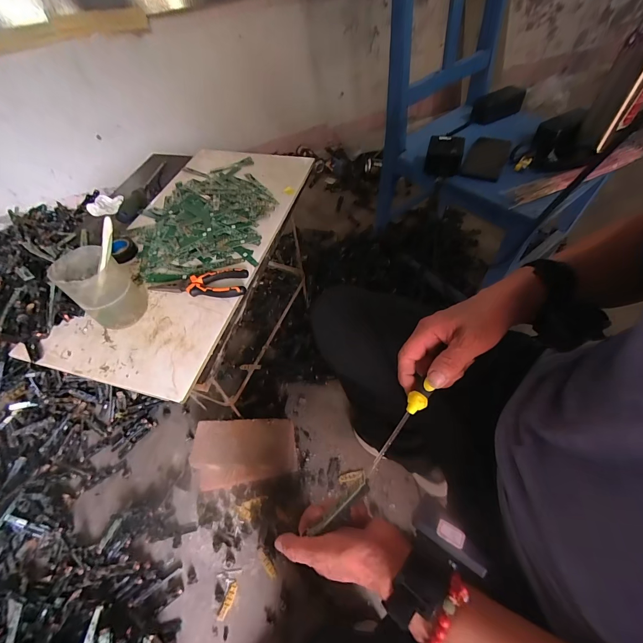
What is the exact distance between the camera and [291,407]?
2.778ft

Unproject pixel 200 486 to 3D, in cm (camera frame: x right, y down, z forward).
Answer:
(-28.2, 38.6, 75.2)

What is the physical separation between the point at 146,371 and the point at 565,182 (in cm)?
77.1

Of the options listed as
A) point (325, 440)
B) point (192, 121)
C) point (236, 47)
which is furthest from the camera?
point (192, 121)

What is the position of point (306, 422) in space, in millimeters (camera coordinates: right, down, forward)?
(-38, 258, 823)

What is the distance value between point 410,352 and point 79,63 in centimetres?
137.8

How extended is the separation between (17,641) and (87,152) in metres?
1.35

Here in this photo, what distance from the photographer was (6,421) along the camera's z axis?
0.83 m

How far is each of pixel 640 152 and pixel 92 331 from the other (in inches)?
39.33

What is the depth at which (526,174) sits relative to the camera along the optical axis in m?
0.62

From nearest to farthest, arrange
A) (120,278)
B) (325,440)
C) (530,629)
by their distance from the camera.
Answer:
1. (530,629)
2. (120,278)
3. (325,440)

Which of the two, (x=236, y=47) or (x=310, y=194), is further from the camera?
(x=310, y=194)

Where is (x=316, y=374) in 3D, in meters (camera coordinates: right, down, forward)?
(-0.013, 0.144, 0.877)

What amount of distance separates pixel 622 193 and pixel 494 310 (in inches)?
50.01

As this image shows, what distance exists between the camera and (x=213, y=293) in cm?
50.3

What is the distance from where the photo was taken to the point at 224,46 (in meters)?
0.97

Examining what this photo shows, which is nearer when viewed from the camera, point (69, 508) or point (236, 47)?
point (69, 508)

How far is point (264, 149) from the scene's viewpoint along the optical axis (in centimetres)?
124.4

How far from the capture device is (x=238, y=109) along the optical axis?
4.031ft

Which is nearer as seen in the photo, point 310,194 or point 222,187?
point 222,187

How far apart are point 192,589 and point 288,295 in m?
0.75

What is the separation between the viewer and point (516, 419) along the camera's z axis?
0.33 metres

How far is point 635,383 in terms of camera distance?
238 mm
